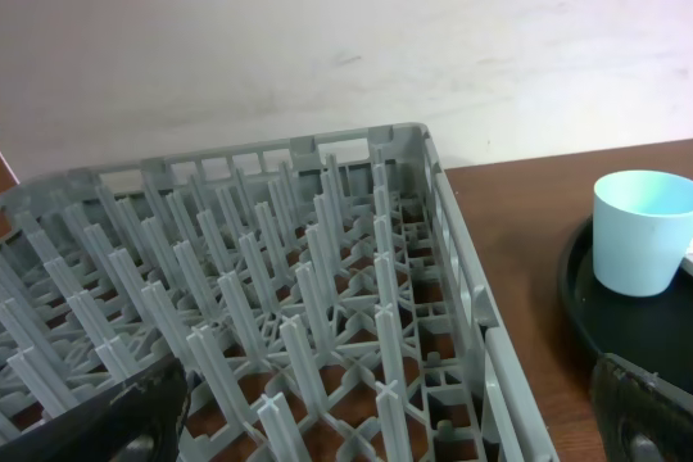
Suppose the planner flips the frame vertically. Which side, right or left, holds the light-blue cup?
Right.
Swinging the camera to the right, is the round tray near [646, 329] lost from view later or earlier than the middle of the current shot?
Later.
